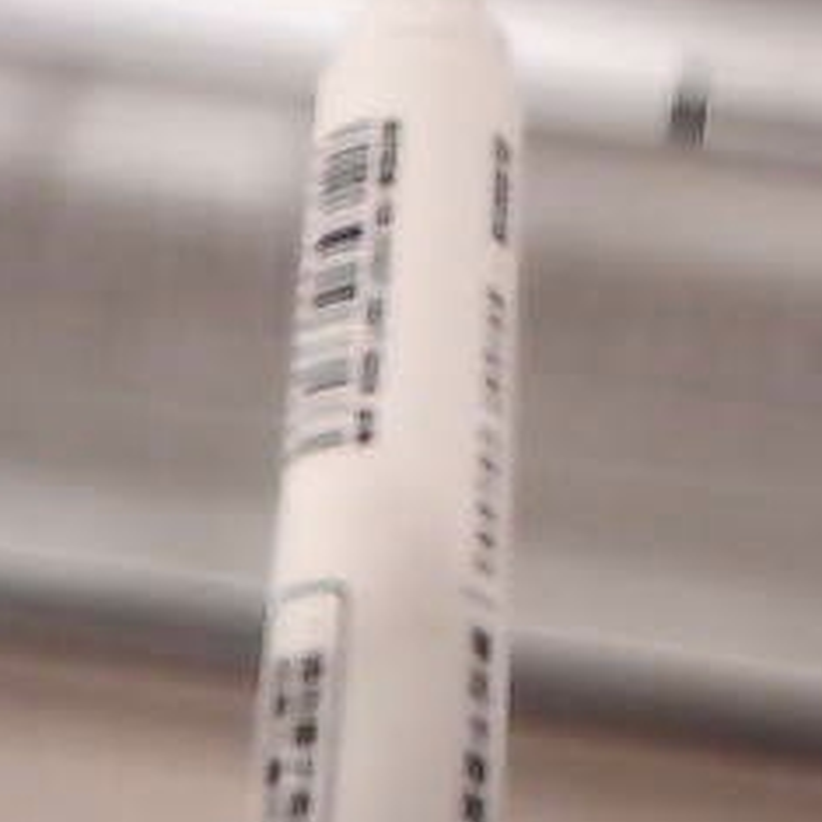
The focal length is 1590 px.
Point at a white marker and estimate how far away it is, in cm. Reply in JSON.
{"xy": [386, 568], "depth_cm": 9.1}
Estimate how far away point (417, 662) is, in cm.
8.9
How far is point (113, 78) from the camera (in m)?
0.198
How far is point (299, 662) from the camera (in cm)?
9.0
